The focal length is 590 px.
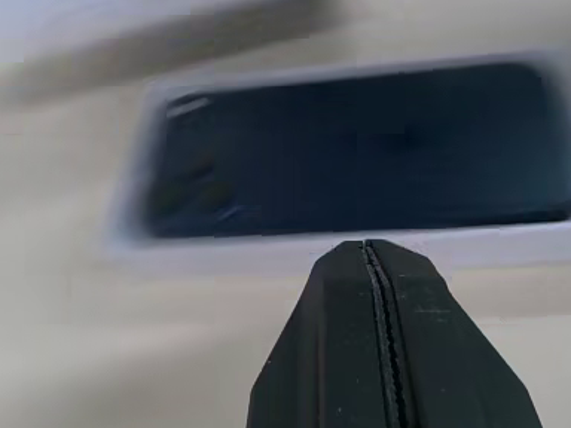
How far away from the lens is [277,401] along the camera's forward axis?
0.065 meters

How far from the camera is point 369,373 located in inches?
2.51

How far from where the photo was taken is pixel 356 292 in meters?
0.075

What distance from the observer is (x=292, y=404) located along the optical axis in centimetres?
6.3

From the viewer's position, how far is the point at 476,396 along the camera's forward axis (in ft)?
0.202

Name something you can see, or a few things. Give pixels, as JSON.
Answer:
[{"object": "box", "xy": [518, 245]}]

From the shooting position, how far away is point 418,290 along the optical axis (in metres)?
0.075

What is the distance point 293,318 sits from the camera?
0.078m

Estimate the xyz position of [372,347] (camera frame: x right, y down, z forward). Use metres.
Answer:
(0.010, 0.015, 0.067)

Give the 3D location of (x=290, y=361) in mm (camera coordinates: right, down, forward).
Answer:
(1, 18, 70)

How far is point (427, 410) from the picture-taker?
0.060m
